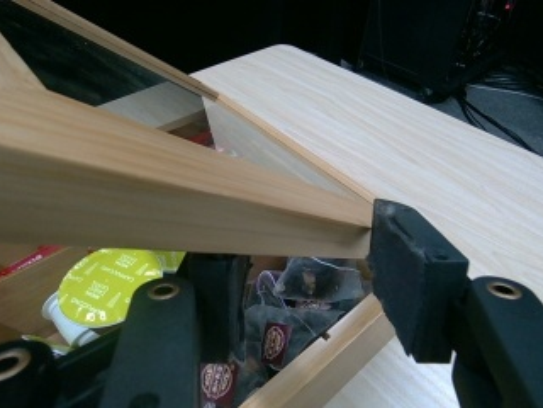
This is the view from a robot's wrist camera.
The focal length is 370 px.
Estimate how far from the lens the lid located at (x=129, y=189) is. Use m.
0.05 metres
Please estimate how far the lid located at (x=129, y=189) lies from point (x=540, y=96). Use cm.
222 centimetres
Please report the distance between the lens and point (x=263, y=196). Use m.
0.07 metres
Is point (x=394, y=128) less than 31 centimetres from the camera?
nope
